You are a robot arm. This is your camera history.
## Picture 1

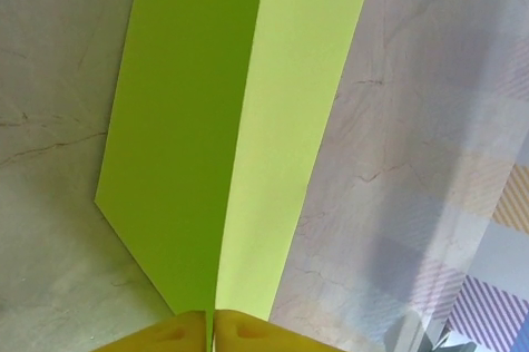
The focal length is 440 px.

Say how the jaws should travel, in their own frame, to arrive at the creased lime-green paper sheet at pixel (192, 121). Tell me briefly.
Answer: Estimate: 4 mm left, 42 mm up and 16 mm forward.
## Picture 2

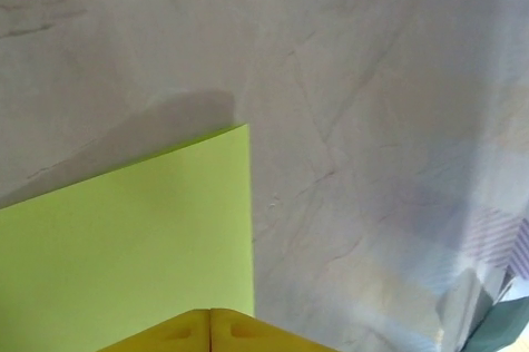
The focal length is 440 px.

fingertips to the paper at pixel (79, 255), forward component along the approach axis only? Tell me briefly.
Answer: Roughly 14 mm.
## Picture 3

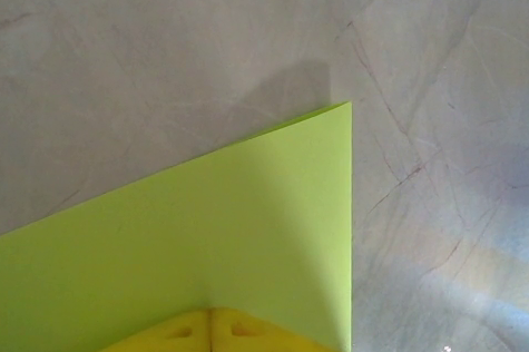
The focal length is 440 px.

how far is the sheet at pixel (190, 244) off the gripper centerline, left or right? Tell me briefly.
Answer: Just about 4 mm left.
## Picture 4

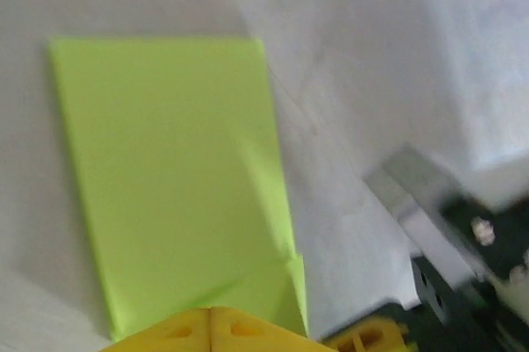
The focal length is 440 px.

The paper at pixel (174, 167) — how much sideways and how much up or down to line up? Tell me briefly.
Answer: 12 mm left and 3 mm up in the tool frame.
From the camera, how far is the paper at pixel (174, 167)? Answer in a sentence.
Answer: The paper at pixel (174, 167) sits about 158 mm away.
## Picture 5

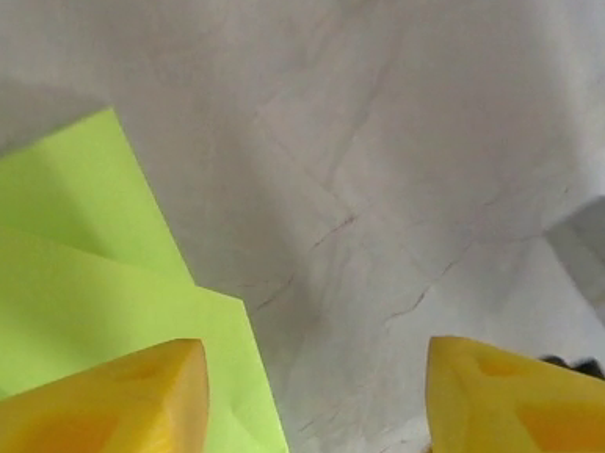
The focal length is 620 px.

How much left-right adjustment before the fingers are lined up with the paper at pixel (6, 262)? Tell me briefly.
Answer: Best guess: 76 mm left.
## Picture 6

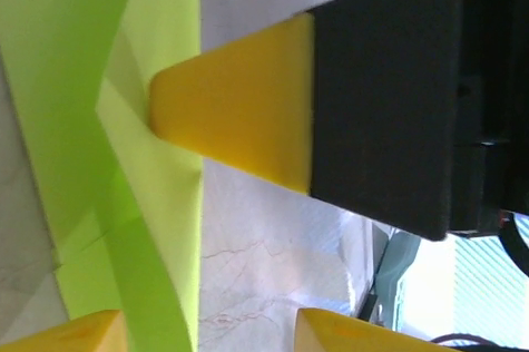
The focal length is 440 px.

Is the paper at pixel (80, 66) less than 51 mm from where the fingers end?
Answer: No.
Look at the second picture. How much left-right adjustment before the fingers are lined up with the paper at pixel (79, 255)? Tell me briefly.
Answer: 30 mm left, more or less.
